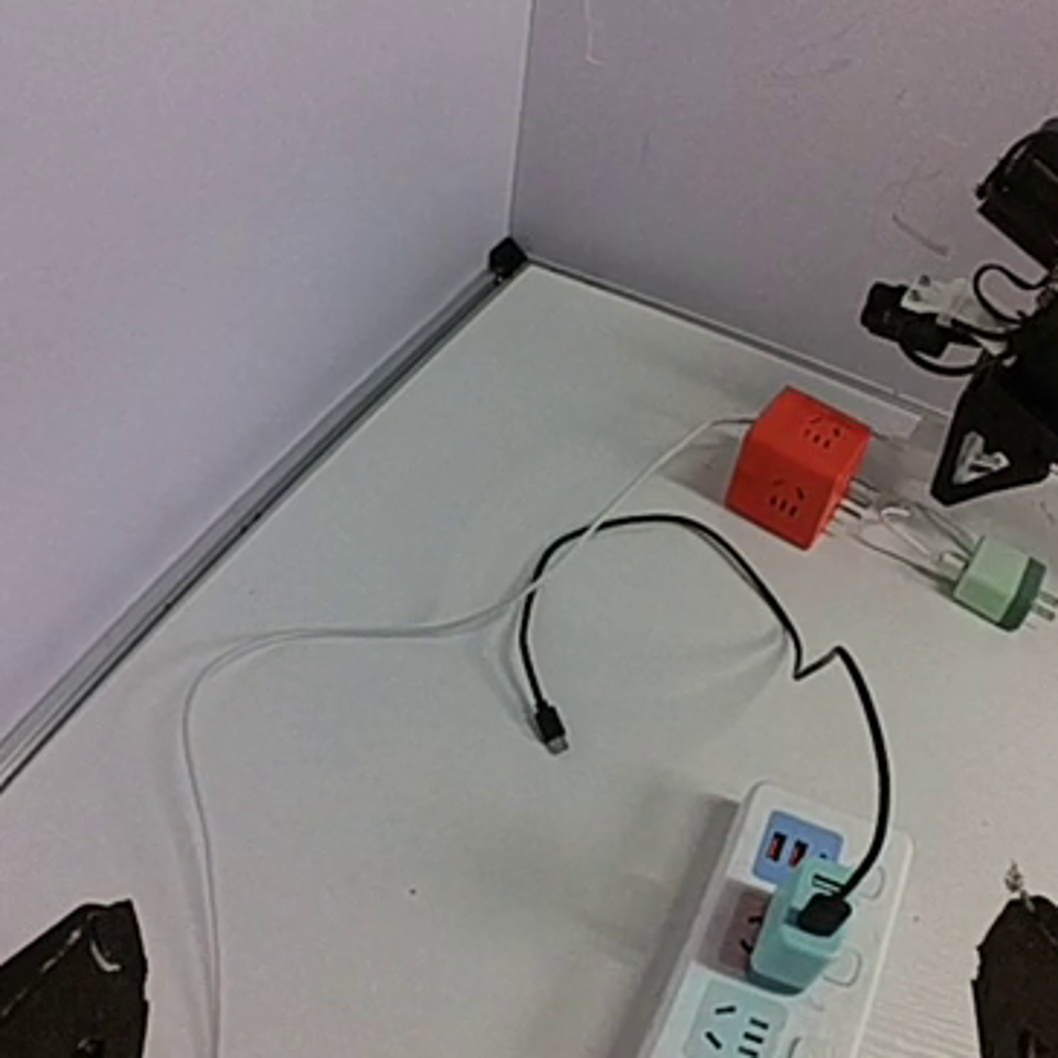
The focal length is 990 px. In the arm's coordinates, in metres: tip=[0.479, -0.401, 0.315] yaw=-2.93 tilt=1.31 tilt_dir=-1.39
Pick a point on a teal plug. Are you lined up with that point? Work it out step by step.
Teal plug: pixel (786, 957)
Going straight down, the gripper lands: below the picture
Gap right in the picture: about 0.105 m
Gap up in the picture: about 0.093 m
Picture right, in the arm's axes = (cos(yaw), sin(yaw)) = (cos(-2.93), sin(-2.93)) = (-0.978, -0.210)
Picture up, in the arm's axes = (-sin(yaw), cos(yaw)) = (0.210, -0.978)
Move = gap right * picture right + gap up * picture up = 0.105 * (-0.978, -0.210) + 0.093 * (0.210, -0.978) = (-0.083, -0.113) m
Goal = tip + move = (0.479, -0.401) + (-0.083, -0.113) = (0.396, -0.514) m
Length of the move = sqrt((-0.083)^2 + (-0.113)^2) = 0.140 m
Lined up (within 0.02 m)? 0.140 >= 0.02, so no
